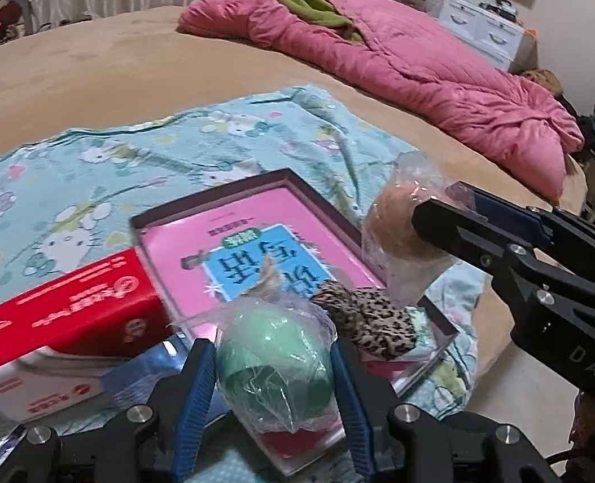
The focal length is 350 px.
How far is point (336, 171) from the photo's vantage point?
1.597ft

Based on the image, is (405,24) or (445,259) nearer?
(445,259)

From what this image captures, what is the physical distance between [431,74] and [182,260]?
74.7cm

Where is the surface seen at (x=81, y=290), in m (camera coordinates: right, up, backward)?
(-0.163, -0.036, -0.223)

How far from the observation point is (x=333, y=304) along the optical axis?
0.274 m

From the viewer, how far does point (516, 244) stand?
114 mm

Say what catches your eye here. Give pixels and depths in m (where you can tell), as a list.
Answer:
- pink shallow box (255, 253)
- clear plastic bag (273, 366)
- pink quilt (419, 83): 0.730 m

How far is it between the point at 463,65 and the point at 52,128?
1.008 meters

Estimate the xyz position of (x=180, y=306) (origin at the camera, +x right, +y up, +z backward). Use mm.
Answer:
(-113, -63, -318)

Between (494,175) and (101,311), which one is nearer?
(101,311)

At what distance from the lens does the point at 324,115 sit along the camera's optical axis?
0.635m

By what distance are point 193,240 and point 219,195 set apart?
70 millimetres

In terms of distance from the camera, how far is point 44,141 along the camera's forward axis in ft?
1.548

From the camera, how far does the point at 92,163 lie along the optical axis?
1.504 ft

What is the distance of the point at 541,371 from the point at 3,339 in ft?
4.333

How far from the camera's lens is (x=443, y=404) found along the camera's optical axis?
0.298 meters

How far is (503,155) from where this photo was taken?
65.5cm

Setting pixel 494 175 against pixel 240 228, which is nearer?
pixel 240 228
